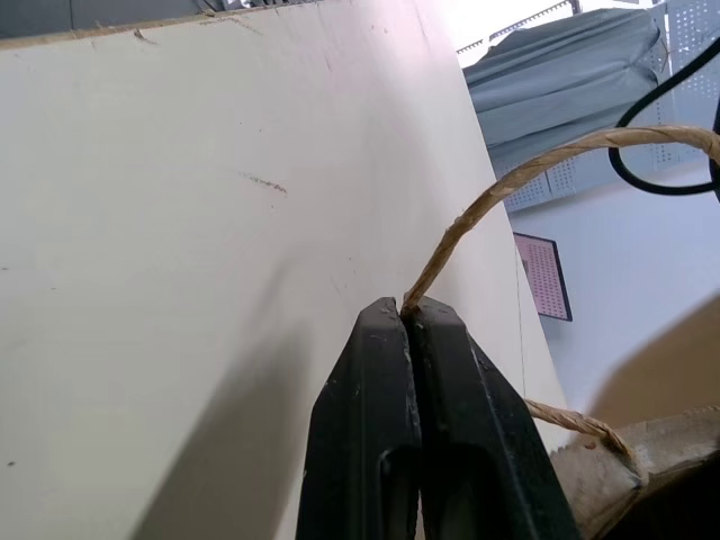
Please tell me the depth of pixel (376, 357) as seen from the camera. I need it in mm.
I'd say 71 millimeters.
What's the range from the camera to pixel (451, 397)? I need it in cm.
The camera is 6.4 centimeters from pixel (451, 397).
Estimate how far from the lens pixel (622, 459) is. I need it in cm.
9.1 centimeters or so.
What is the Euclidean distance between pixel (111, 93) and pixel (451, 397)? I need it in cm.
roughly 8.2 centimeters
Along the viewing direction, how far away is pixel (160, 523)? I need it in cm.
The camera is 7.4 centimeters from pixel (160, 523).
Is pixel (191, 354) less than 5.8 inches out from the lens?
yes
